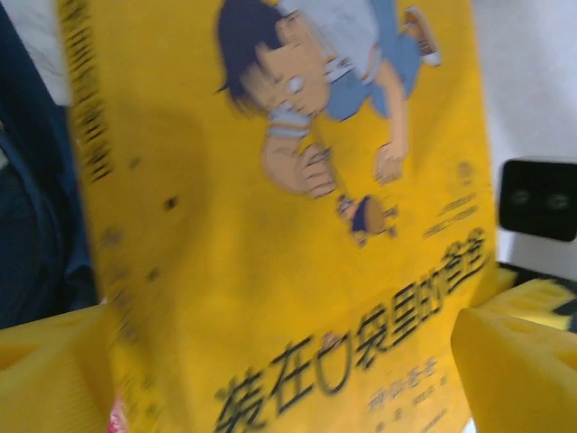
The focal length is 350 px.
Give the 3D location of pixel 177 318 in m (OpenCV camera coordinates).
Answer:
(-0.023, 0.022, 0.073)

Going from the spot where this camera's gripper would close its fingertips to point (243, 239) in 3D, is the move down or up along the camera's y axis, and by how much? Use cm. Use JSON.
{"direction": "up", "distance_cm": 2.4}

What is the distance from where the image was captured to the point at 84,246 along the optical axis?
0.192 m

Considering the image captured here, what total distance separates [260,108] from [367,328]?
0.068m

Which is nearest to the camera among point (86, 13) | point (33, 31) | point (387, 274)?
point (86, 13)

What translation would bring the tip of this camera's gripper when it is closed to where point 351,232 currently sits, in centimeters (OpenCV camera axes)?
(1.7, -2.5, 0.5)

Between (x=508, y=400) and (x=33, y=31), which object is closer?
(x=508, y=400)

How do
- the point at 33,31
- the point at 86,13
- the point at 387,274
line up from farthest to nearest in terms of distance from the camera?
the point at 33,31
the point at 387,274
the point at 86,13

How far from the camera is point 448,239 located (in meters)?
0.128

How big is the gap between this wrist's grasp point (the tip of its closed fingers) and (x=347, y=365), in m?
0.020

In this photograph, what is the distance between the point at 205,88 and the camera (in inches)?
3.16

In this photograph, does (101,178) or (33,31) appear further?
(33,31)

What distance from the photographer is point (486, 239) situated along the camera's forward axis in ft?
0.468

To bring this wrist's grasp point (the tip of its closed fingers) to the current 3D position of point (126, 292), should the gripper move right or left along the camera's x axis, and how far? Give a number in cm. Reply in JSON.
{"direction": "left", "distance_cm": 3.3}

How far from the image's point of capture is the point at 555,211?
7.10 inches

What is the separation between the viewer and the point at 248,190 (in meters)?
0.085

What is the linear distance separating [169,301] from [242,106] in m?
0.048

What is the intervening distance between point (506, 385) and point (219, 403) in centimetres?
6.1

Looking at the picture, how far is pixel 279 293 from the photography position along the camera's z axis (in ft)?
0.281

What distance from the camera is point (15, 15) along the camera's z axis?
9.14 inches

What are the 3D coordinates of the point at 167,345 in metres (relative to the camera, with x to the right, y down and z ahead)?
(-0.025, 0.027, 0.072)

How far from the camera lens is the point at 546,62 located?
1.759 feet

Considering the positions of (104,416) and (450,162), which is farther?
(450,162)

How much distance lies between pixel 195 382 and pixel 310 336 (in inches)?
1.20

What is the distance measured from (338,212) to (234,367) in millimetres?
47

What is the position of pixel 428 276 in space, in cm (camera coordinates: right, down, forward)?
(4.8, 2.1, 12.0)
